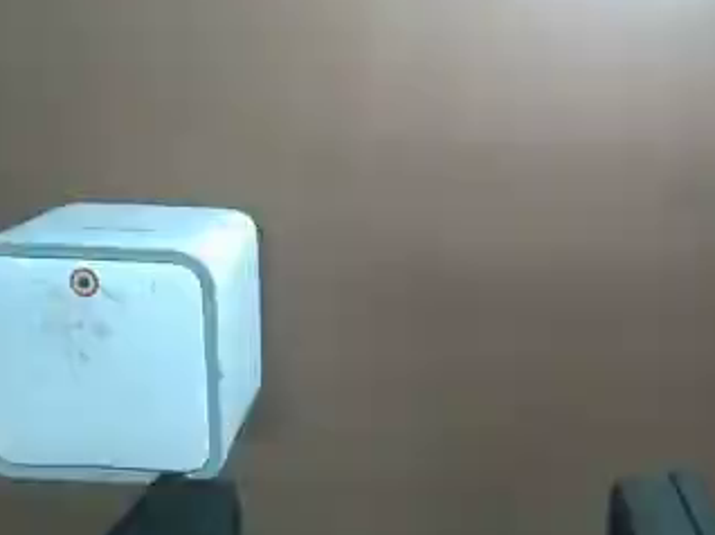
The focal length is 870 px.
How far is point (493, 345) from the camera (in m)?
0.626
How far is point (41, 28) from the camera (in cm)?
56.7
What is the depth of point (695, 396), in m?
0.636
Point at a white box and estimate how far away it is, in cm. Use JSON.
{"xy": [106, 313], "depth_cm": 48.9}
